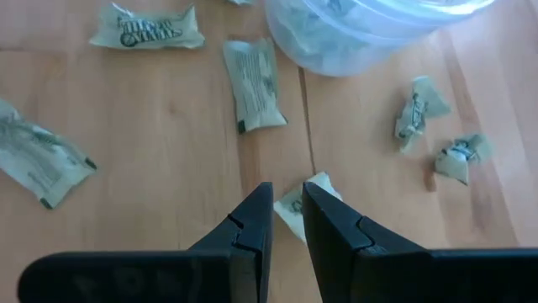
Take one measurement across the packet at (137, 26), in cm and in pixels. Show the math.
Physical size ≈ 5.3 cm
Edge pixels: (99, 25), (198, 28)
Size in the image = √((198 − 99)² + (28 − 25)²) = 99 px
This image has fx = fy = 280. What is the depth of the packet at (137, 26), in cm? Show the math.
Distance from the camera = focal length × physical size / size in the image = 280 × 5.3 / 99 = 15.0 cm
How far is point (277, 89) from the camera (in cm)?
16.9
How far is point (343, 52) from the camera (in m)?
0.131
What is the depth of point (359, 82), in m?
0.184
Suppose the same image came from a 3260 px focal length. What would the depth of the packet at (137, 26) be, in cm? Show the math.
Distance from the camera = focal length × physical size / size in the image = 3260 × 5.3 / 99 = 174.5 cm
